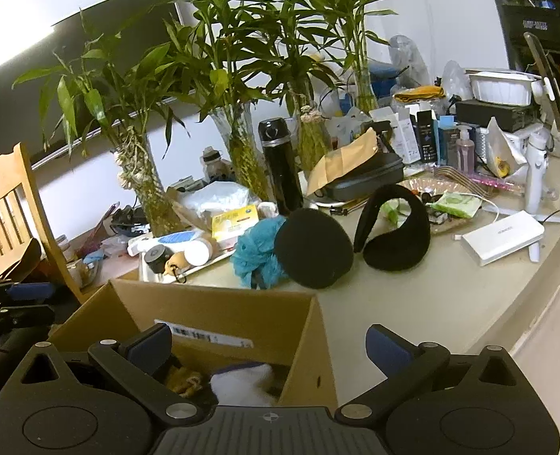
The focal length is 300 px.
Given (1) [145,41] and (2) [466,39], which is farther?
(2) [466,39]

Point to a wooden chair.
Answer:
[0, 213]

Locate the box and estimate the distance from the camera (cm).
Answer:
[214, 308], 25.9 cm

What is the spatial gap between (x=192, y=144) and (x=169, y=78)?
0.611 m

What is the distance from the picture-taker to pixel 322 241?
0.460 m

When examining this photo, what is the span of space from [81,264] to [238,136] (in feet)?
2.377

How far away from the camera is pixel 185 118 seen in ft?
3.838

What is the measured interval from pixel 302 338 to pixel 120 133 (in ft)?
2.098

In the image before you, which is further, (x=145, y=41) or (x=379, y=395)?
(x=145, y=41)

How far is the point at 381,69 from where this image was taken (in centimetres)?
122.3

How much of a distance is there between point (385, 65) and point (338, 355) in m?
1.381

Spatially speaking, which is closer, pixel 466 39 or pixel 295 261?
pixel 295 261

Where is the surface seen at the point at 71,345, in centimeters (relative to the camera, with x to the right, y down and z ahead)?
(-22.8, 12.3, 24.8)

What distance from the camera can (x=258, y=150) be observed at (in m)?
0.763

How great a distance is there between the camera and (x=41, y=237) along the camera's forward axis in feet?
2.024

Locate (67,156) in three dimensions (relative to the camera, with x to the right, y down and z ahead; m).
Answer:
(-0.877, -0.319, 0.994)

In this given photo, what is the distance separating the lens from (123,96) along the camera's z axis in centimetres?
55.8

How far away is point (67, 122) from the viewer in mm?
478

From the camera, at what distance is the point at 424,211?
0.487 meters

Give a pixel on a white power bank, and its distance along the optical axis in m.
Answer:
[503,237], 0.415 m
